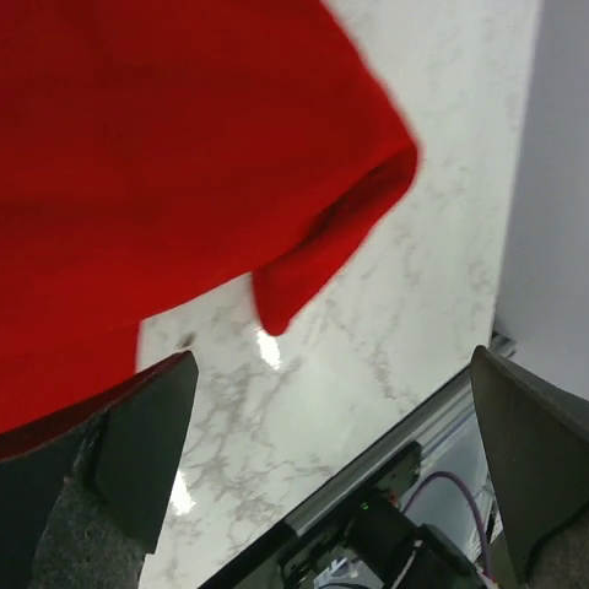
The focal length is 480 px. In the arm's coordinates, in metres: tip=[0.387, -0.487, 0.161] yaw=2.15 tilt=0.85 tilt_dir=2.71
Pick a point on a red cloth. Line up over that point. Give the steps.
Red cloth: at (139, 153)
Going straight down, the gripper lands at: (144, 248)
Error right in the image ~ 0.003 m
Error up in the image ~ 0.045 m
Image right, in the arm's axes = (cos(yaw), sin(yaw)) = (cos(2.15), sin(2.15)) = (-0.547, 0.837)
Image up, in the arm's axes = (-sin(yaw), cos(yaw)) = (-0.837, -0.547)
Move = error right * image right + error up * image up = 0.003 * (-0.547, 0.837) + 0.045 * (-0.837, -0.547) = (-0.039, -0.022) m
Goal = tip + move = (0.387, -0.487) + (-0.039, -0.022) = (0.348, -0.509) m
Distance to move = sqrt((-0.039)**2 + (-0.022)**2) = 0.045 m
Lined up to begin with (within 0.02 m)? 0.045 >= 0.02, so no
